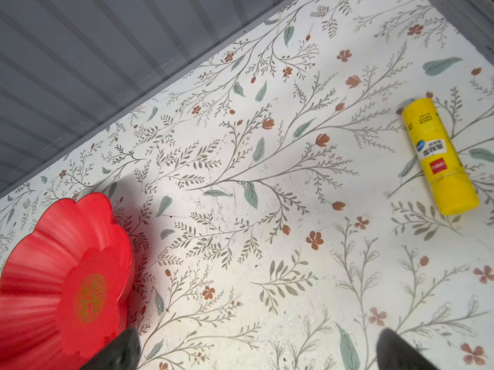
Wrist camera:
**Would shoving the red flower-shaped fruit bowl located at (57, 314) leftward bring it closer to the middle of the picture?**
no

**Which gripper side, right or left, should face away from the yellow tube located at (454, 193) for a sideways push, as the camera sees it?**
left

